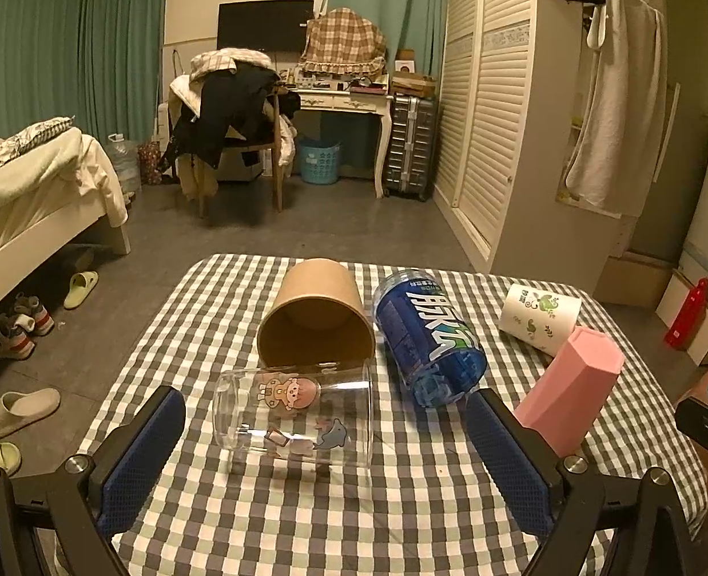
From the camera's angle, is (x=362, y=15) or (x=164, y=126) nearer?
(x=362, y=15)

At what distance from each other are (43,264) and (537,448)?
191.5 cm

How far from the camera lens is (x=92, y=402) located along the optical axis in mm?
744

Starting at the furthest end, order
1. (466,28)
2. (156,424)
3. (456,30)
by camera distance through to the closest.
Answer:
(456,30)
(466,28)
(156,424)

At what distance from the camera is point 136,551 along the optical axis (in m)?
0.135

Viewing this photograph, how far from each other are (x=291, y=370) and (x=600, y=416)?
0.299 m

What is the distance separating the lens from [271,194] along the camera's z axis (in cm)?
226.1

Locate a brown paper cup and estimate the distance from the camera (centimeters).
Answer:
(318, 320), 30.8 centimeters

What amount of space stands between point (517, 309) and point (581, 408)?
151mm

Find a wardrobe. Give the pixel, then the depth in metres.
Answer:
(509, 88), 1.271 metres

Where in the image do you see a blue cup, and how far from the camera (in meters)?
[429, 338], 0.252 meters

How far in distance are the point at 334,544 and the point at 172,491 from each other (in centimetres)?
10.9

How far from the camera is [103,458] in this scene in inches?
2.34

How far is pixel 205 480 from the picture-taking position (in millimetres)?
192

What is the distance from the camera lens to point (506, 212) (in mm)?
1255

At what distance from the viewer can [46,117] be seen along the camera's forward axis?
188.3cm

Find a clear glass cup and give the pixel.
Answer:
(295,423)

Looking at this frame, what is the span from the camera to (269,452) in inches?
7.53

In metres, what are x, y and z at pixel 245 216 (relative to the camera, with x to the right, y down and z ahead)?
(-0.621, -0.417, 1.940)

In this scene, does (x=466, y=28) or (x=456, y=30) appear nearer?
(x=466, y=28)

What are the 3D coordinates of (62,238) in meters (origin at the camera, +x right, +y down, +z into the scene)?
(-1.073, -0.190, 0.964)

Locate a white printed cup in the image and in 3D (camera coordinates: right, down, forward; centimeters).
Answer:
[541, 314], at (19.1, 2.6, 32.1)

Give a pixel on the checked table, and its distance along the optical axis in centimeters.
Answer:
(338, 524), 18.0 centimeters
